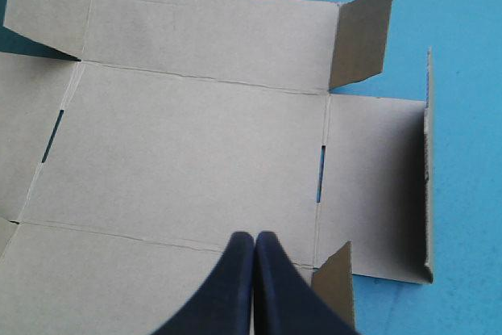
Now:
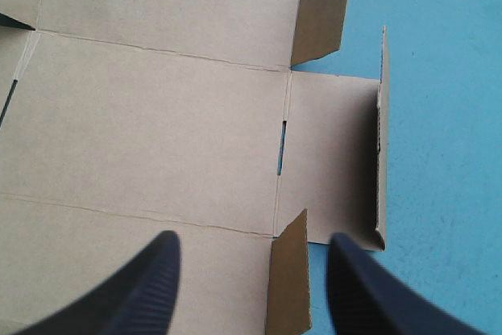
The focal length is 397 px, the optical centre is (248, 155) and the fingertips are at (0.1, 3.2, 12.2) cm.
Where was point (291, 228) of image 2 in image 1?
[333, 261]
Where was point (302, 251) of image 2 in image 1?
[346, 286]
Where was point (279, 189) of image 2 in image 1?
[318, 217]
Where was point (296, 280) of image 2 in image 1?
[341, 317]
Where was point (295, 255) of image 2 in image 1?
[338, 289]
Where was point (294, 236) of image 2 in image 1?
[337, 270]
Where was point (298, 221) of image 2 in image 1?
[341, 254]
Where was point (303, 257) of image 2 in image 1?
[347, 293]
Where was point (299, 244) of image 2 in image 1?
[343, 278]
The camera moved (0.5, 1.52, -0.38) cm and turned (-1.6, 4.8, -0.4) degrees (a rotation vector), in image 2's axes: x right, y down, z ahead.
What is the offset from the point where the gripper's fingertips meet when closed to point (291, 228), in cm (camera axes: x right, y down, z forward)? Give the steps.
Match in image 1: (333, 261)
Lens distortion: small
Without the rotation = (333, 261) rotated by (1.6, -4.8, 0.4) degrees = (298, 248)
Disparity in y = 248 - 228 = 20 px
Pixels from centre = 248 - 155 = 93 px
Depth = (focal length * move down - pixels from centre * move ahead) / disparity = (397 * 1.52 - 93 * (-0.38)) / 20 = (603.44 - (-35.34)) / 20 = 638.78 / 20 = 31.9 cm
Right of the camera = (x - centre x) * depth / focal length = (291 - 248) * 31.9 / 397 = 3.5 cm
Down from the camera = (y - centre y) * depth / focal length = (228 - 155) * 31.9 / 397 = 5.9 cm
From the fingertips = (right, down, depth) - fingertips = (3.5, 5.9, 31.9) - (0.1, 3.2, 12.2) = (3.4, 2.7, 19.7) cm
Is that point where the fingertips would close? no
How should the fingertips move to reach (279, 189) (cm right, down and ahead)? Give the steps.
Match in image 1: (318, 217)
Lens distortion: small
Without the rotation = (318, 217) rotated by (1.6, -4.8, 0.4) degrees = (284, 205)
Disparity in y = 205 - 189 = 16 px
Pixels from centre = 205 - 155 = 50 px
Depth = (focal length * move down - pixels from centre * move ahead) / disparity = (397 * 1.52 - 50 * (-0.38)) / 16 = (603.44 - (-19)) / 16 = 622.44 / 16 = 38.9 cm
Right of the camera = (x - centre x) * depth / focal length = (279 - 248) * 38.9 / 397 = 3.0 cm
Down from the camera = (y - centre y) * depth / focal length = (189 - 155) * 38.9 / 397 = 3.3 cm
From the fingertips = (right, down, depth) - fingertips = (3.0, 3.3, 38.9) - (0.1, 3.2, 12.2) = (2.9, 0.1, 26.7) cm
Is that point where the fingertips would close? no
